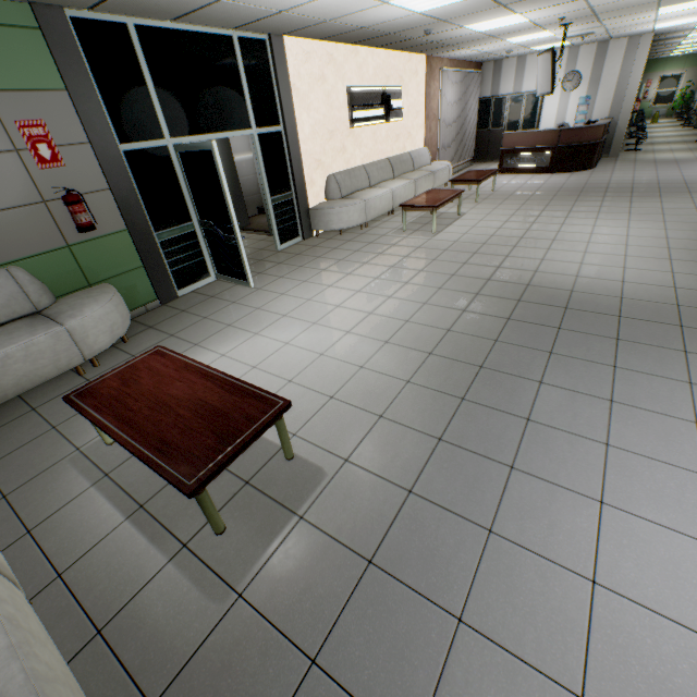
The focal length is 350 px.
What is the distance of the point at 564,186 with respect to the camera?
9.16 m

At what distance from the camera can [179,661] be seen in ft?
5.37

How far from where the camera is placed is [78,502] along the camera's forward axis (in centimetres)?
243

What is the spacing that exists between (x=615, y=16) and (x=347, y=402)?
10.4m

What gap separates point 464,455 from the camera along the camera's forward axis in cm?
244

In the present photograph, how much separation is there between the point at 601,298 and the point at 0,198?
6.62 m

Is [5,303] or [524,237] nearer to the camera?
[5,303]

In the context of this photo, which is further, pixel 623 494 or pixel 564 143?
pixel 564 143

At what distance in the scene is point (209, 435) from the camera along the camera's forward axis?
6.93ft

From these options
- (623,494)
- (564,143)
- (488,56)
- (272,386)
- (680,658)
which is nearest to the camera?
(680,658)

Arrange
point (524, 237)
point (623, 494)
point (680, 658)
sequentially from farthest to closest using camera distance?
point (524, 237), point (623, 494), point (680, 658)

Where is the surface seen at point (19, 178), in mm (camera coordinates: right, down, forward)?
(-3458, -1789, 3658)

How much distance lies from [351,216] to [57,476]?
6296 millimetres

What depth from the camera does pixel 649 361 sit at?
3.08m

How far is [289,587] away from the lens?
1.85m

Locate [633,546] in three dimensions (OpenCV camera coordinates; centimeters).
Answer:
(152, 105, 185)

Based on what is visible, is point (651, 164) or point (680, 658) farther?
point (651, 164)

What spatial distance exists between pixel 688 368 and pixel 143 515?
438 centimetres

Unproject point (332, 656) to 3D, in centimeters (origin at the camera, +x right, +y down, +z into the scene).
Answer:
(-7, 141, 160)

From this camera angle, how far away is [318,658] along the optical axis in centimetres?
160

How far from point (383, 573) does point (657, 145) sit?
62.4 ft

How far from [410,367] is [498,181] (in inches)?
390

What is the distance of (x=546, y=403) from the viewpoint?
2.78 meters
